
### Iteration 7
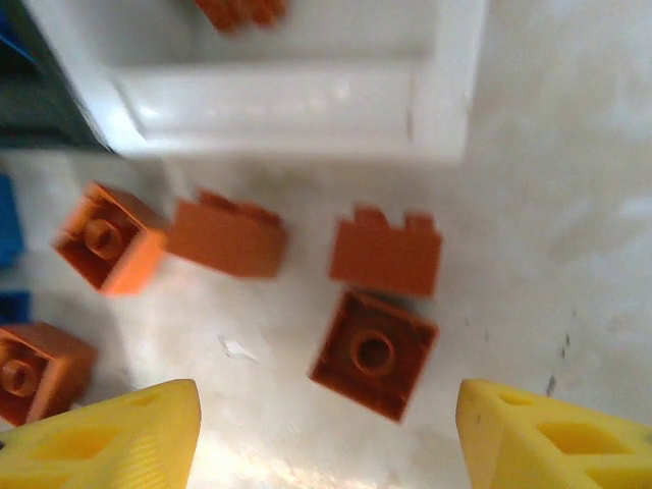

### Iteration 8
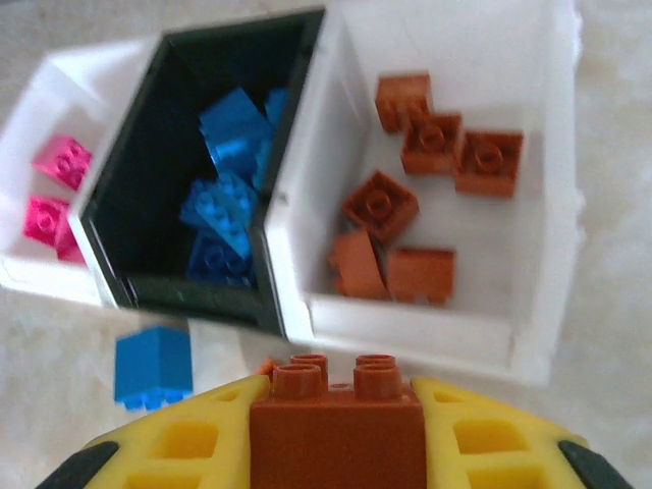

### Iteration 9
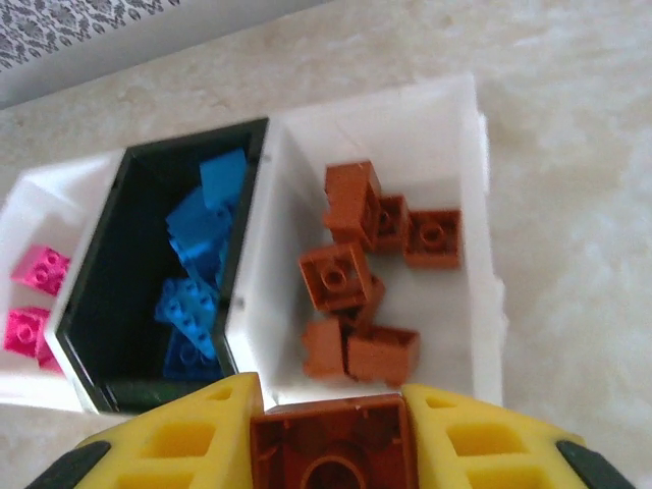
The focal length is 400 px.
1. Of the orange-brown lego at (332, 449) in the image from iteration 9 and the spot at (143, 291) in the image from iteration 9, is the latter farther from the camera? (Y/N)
Y.
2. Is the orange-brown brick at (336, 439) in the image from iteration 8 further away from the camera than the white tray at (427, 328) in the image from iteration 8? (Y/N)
N.
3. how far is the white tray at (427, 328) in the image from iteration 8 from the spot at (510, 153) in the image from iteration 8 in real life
11.1 cm.
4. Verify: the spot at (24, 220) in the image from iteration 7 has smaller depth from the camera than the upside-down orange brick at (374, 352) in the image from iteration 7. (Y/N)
N.
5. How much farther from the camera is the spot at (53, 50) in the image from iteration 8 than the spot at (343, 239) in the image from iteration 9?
25.1 cm.
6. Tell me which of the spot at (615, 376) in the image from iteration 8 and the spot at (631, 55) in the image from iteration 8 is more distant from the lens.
The spot at (631, 55) in the image from iteration 8.
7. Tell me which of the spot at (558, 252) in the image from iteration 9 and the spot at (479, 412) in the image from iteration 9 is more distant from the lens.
The spot at (558, 252) in the image from iteration 9.
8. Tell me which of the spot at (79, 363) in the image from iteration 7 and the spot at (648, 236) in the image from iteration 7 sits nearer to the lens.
The spot at (648, 236) in the image from iteration 7.
